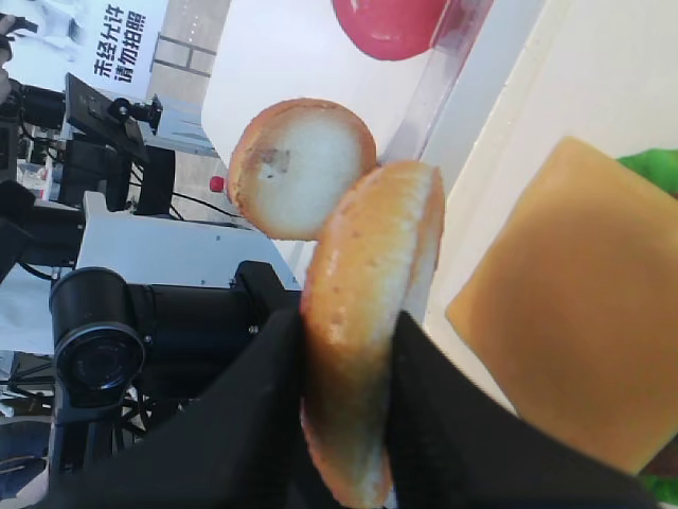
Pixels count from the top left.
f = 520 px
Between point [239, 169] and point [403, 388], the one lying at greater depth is point [239, 169].
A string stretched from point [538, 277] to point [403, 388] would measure 10.7 centimetres.
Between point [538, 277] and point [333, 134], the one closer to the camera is point [538, 277].
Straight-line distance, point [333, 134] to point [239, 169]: 6.1 centimetres.
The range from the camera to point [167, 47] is 276.8 centimetres.
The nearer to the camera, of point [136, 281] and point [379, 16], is point [379, 16].
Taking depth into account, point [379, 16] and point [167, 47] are 281.8 centimetres apart.
